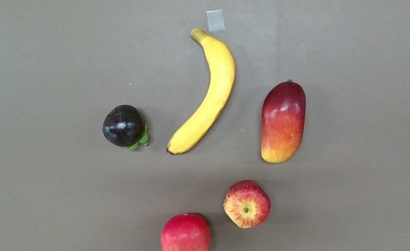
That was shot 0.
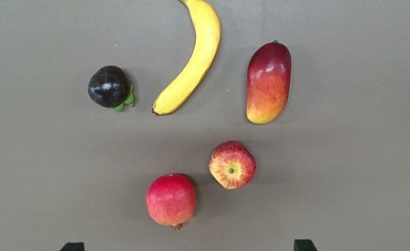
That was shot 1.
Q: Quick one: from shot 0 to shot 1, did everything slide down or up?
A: up
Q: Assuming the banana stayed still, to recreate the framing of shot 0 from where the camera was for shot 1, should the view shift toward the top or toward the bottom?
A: toward the top
